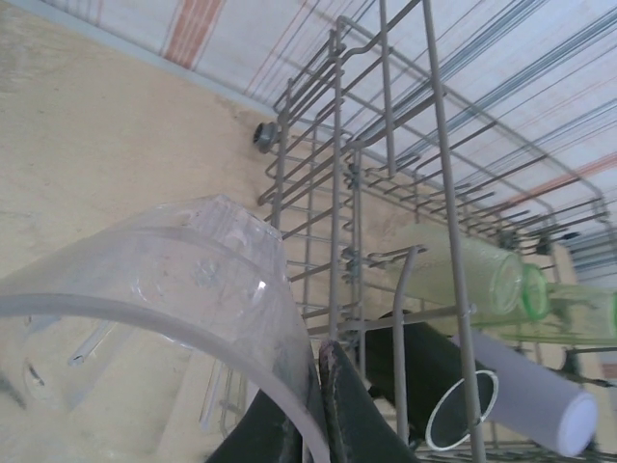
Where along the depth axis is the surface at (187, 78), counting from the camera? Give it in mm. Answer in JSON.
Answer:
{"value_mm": 431}
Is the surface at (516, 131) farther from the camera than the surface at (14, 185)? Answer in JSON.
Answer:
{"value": true}
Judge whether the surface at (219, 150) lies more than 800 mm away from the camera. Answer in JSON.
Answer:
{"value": false}
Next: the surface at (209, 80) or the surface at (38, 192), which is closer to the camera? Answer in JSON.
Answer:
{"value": "surface at (38, 192)"}
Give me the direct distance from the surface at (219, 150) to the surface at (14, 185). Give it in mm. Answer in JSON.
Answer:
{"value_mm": 184}
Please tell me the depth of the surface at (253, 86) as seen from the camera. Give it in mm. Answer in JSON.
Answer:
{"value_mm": 468}
